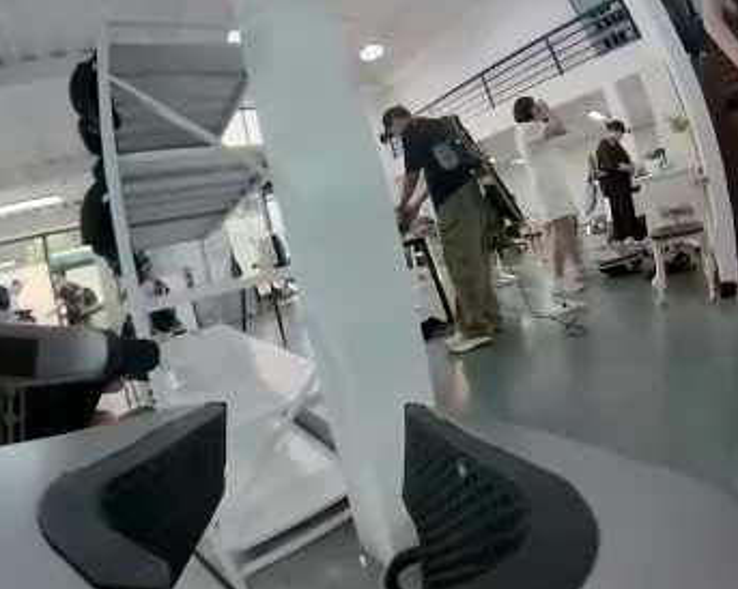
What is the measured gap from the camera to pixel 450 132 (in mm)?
1737

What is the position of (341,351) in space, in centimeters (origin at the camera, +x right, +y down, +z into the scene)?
(-6.9, 14.6, 83.1)

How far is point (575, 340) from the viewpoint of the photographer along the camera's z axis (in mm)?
1764

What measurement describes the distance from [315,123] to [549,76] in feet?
21.107

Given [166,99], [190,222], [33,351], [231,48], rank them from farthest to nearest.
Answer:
[190,222], [166,99], [231,48], [33,351]

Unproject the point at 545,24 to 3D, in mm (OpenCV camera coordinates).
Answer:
(3476, -4688, 4542)

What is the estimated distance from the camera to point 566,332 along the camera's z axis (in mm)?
1910

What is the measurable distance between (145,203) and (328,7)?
1024 mm

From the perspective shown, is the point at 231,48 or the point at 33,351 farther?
the point at 231,48

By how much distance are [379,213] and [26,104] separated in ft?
10.552

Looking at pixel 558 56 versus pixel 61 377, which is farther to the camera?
pixel 558 56

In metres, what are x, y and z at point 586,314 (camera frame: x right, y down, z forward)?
(1.449, 0.164, 2.062)

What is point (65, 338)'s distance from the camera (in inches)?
4.44

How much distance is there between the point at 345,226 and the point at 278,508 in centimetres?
101.8

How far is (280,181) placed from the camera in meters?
0.830

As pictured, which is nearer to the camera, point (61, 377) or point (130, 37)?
point (61, 377)

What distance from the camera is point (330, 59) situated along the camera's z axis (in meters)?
0.769

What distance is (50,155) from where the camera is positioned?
2326 mm

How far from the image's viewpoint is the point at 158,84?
2.937 feet

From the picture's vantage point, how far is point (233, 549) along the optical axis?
0.863 m

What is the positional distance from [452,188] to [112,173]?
166.6 cm

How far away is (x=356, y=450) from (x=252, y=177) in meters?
1.085

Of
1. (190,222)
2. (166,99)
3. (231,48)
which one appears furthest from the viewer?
(190,222)
